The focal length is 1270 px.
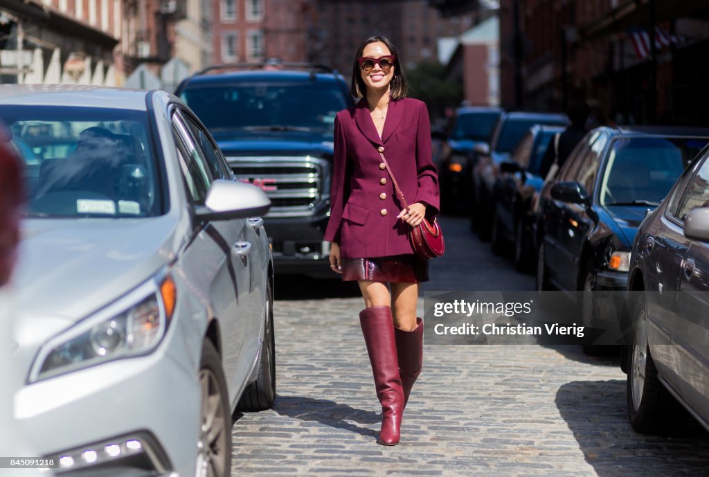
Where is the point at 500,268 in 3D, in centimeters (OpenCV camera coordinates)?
(166, 34, 1453)

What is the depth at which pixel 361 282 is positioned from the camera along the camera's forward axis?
5.79m

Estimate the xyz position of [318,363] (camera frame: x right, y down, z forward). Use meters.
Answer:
(-0.23, 0.80, 8.17)

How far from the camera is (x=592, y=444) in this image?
6023mm

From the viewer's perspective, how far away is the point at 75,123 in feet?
17.1

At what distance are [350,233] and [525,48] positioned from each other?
1152 inches

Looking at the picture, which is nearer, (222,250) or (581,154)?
(222,250)

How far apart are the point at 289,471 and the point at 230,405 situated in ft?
2.74

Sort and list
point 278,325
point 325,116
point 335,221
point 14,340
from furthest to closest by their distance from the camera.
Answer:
point 325,116 → point 278,325 → point 335,221 → point 14,340

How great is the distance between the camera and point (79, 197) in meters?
4.71

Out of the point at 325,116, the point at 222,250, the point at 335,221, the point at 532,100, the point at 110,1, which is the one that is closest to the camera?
the point at 222,250

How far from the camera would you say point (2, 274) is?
2477mm

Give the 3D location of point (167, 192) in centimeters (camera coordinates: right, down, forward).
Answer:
(-68, -17, 463)

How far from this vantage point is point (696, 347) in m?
4.92

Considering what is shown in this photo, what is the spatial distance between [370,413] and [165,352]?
2.96m

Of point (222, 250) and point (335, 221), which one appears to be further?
point (335, 221)

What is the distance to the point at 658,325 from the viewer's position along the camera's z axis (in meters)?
5.73

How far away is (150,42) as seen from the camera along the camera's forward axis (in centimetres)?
5341

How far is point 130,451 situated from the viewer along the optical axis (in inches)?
145

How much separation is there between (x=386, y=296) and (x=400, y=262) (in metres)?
0.17

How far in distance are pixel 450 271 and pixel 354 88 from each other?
27.6 ft

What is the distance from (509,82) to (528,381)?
2700 inches

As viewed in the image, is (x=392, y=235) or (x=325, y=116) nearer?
(x=392, y=235)
